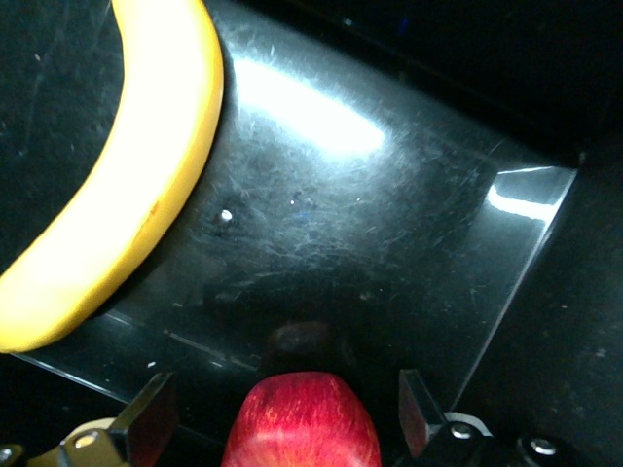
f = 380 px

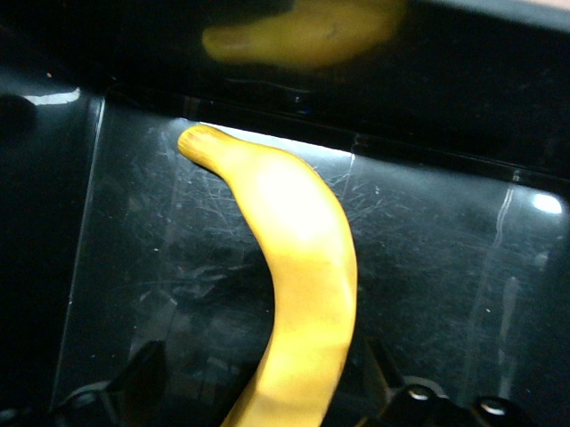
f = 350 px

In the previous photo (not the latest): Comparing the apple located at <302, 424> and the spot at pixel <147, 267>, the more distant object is the spot at pixel <147, 267>.
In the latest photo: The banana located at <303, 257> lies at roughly 13.6 centimetres from the camera.
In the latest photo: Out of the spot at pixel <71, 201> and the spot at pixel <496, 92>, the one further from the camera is the spot at pixel <71, 201>.
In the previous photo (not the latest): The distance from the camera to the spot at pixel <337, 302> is 19.4 centimetres.
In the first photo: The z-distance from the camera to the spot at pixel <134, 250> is 15.8 centimetres.
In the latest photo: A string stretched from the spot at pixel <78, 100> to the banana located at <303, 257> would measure 12.3 centimetres.
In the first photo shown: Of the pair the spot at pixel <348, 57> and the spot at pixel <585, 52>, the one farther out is the spot at pixel <348, 57>.
